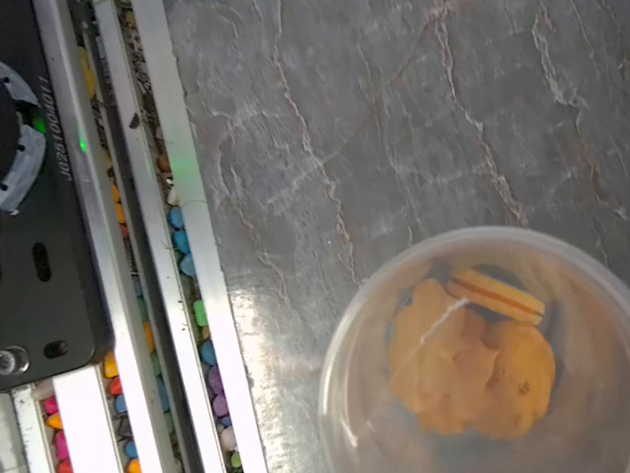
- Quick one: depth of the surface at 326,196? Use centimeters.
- Approx. 23 cm
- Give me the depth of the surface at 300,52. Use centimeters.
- Approx. 24 cm
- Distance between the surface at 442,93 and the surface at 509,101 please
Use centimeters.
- Approx. 3 cm
